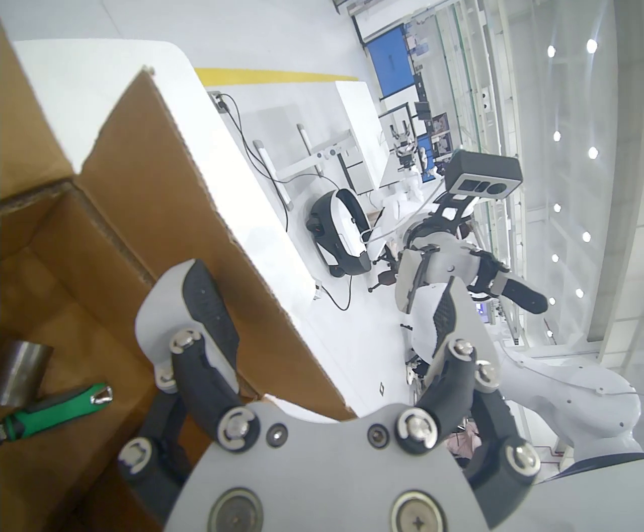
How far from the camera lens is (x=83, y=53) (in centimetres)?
26.3

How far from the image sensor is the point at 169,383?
78 mm

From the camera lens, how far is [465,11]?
171.71 inches

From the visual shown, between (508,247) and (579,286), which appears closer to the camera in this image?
(579,286)

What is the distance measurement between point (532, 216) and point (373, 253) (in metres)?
6.315

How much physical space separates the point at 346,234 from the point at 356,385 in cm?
140.6

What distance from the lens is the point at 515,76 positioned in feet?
15.487

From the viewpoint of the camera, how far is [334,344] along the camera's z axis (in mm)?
2003

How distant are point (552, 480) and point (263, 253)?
23.45 inches

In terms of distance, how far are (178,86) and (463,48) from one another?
6937mm

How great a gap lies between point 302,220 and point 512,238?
6.733m

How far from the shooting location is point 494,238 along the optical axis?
641.9 cm

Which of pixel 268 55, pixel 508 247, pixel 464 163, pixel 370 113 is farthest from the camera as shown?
pixel 508 247

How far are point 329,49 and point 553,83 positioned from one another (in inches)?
193.72

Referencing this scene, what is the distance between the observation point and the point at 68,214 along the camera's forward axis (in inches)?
5.83

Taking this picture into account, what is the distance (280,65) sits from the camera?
2.063 metres

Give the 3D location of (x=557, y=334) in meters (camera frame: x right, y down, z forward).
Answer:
(5.970, 1.784, 5.870)

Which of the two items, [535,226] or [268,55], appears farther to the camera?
[535,226]

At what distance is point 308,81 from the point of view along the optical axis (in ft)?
8.185

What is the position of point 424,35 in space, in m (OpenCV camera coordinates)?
(2.094, -5.010, 4.859)

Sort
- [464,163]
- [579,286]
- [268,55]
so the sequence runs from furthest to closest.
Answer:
[579,286] → [268,55] → [464,163]

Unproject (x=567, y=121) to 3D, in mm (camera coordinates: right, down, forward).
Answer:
(4971, -3005, 4493)

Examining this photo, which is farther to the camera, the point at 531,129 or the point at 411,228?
the point at 531,129
